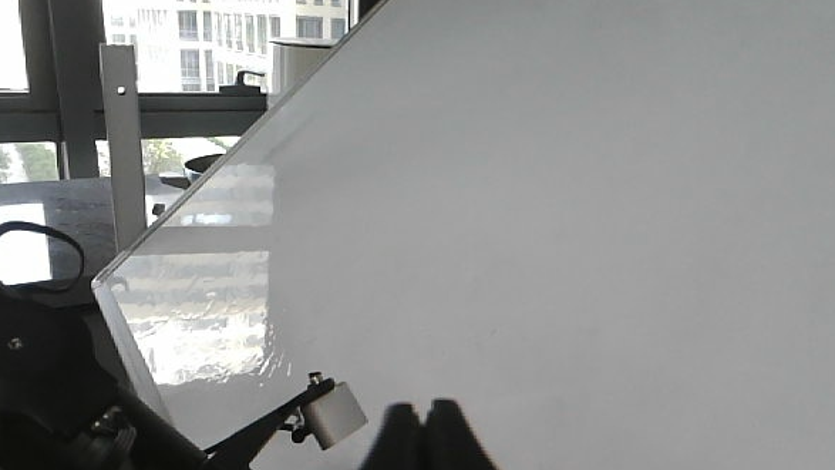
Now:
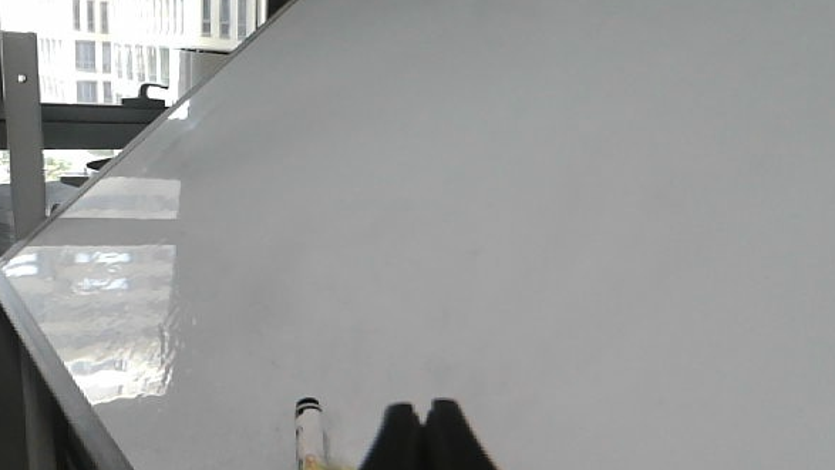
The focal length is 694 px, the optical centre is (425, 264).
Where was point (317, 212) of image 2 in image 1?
[417, 251]
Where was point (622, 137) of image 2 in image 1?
[780, 195]
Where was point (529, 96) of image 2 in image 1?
[660, 130]
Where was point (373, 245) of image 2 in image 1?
[479, 300]
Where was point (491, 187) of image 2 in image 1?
[615, 243]
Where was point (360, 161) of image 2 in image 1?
[463, 194]
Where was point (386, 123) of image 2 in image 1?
[491, 149]
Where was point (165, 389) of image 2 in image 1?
hidden
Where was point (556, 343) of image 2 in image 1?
[703, 461]
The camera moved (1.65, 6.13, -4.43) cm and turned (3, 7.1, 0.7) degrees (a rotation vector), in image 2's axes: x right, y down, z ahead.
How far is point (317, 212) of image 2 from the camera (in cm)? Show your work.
Match in image 1: (417, 251)
Lens distortion: small
Corrected for the turn = (417, 251) rotated by (-3, -7.1, -0.7) degrees = (330, 288)
Shift in y = 288 - 212 = 76 px
Pixels from centre = 288 - 264 = 24 px
Depth = (focal length * move down - pixels from centre * move ahead) / shift = (694 * 6.13 - 24 * (-4.43)) / 76 = (4254.22 - (-106.32)) / 76 = 4360.54 / 76 = 57.4 cm
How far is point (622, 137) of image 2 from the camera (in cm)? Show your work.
Match in image 1: (780, 195)
Lens distortion: small
Corrected for the turn = (780, 195) rotated by (-3, -7.1, -0.7) degrees = (676, 231)
Shift in y = 231 - 137 = 94 px
Pixels from centre = 231 - 264 = -33 px
Depth = (focal length * move down - pixels from centre * move ahead) / shift = (694 * 6.13 - (-33) * (-4.43)) / 94 = (4254.22 - 146.19) / 94 = 4108.03 / 94 = 43.7 cm
